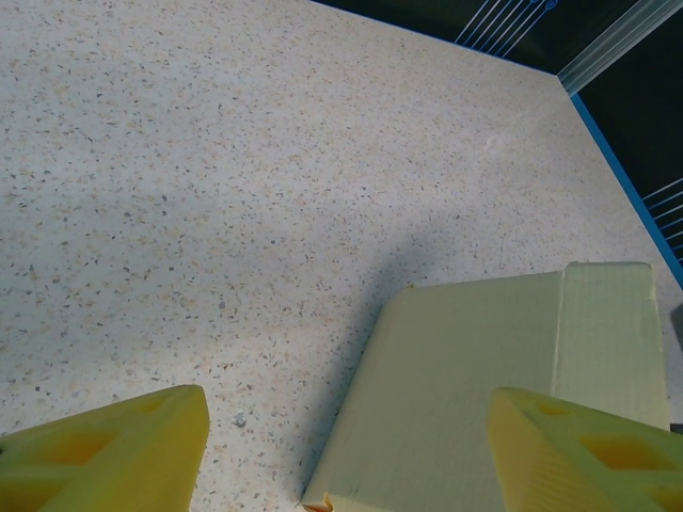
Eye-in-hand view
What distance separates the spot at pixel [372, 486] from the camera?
0.204 meters
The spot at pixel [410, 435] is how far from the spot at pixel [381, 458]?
0.019 meters
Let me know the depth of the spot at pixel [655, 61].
0.657 meters
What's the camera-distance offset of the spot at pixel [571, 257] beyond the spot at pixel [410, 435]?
0.273 meters
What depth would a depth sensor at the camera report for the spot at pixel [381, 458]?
0.214 meters
